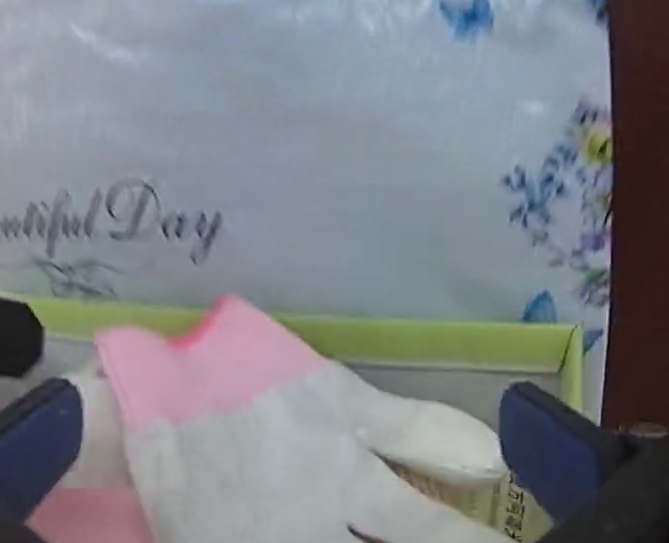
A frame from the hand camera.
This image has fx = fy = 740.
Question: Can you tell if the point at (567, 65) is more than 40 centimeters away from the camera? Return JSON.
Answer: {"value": false}

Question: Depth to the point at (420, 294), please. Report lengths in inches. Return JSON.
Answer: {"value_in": 11.6}

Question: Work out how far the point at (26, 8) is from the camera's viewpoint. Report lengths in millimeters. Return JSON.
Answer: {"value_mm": 294}

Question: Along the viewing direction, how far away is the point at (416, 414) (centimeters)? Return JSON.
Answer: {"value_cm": 25.1}

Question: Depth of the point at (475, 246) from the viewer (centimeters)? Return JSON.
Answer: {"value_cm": 28.1}

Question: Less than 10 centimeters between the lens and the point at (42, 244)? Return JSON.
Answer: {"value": false}

